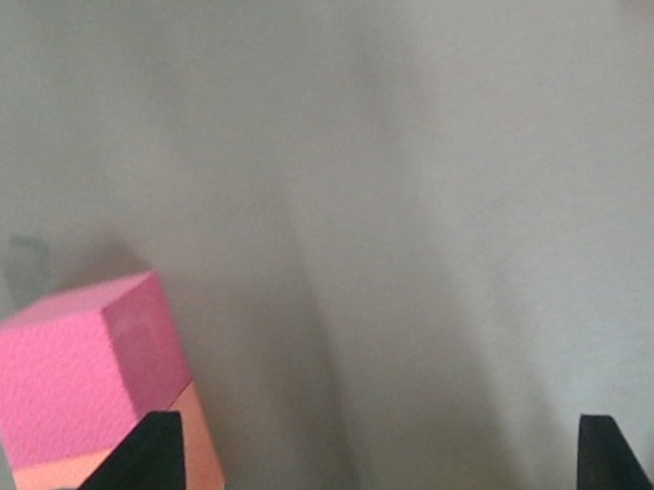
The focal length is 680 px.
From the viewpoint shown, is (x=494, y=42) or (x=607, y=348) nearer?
(x=494, y=42)

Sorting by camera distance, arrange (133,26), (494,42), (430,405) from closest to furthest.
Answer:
(494,42) < (133,26) < (430,405)

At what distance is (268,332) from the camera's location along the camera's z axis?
1.142 ft

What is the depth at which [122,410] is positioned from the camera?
300 millimetres

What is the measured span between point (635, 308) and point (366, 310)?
13.4 cm

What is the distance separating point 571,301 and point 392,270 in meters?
0.090

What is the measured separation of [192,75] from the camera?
0.325 metres

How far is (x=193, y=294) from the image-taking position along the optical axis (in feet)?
1.146

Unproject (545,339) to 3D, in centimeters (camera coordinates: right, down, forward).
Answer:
(10.9, 4.8, 32.9)

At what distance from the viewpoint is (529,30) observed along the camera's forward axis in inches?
11.73

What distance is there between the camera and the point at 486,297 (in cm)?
32.9

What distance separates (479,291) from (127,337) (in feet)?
0.531

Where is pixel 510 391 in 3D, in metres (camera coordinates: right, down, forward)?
(0.093, 0.074, 0.337)

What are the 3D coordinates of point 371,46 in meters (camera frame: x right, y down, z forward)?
(0.021, -0.093, 0.310)

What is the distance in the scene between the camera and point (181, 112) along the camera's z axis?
0.330 m

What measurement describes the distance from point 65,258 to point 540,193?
236 mm

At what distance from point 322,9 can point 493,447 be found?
0.234 m

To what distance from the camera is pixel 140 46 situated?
325 mm

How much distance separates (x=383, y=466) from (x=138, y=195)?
0.184m

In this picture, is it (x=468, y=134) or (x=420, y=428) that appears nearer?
(x=468, y=134)

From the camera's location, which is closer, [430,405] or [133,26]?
[133,26]

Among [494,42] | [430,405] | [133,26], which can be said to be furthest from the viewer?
[430,405]

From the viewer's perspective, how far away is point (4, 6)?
33.0 centimetres
